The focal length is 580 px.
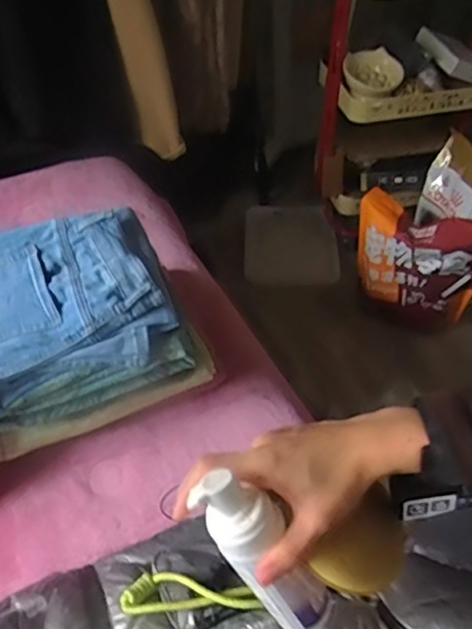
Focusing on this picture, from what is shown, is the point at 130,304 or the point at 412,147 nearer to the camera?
the point at 130,304

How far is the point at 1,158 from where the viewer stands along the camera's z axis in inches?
49.01

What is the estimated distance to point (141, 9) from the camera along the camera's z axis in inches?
47.55

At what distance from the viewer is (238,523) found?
370 mm

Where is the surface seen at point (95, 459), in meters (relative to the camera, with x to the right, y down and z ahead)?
(-0.178, 0.184, 0.734)

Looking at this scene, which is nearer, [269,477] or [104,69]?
[269,477]

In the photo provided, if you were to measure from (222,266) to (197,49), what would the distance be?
56.7 cm

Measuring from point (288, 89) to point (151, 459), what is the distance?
139.4 cm

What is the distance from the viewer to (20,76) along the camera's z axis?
1.20m

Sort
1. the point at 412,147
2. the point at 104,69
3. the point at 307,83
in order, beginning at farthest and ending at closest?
the point at 307,83, the point at 412,147, the point at 104,69

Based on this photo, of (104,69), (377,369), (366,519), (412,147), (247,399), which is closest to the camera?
(366,519)

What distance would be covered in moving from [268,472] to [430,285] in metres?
1.14

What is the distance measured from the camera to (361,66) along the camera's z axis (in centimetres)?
147.6

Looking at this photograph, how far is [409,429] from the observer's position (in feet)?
1.27

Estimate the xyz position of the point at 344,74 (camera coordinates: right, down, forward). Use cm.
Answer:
(27.3, -60.0, 148.1)

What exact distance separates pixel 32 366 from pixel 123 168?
68.3 centimetres

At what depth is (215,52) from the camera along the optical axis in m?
1.35

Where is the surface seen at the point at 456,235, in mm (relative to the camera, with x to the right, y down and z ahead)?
(493, -174, 1317)

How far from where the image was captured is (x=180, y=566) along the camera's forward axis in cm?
56.0

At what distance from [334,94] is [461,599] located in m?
1.32

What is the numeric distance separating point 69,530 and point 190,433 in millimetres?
188

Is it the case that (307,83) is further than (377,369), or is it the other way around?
(307,83)

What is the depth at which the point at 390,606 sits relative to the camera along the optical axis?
522 millimetres
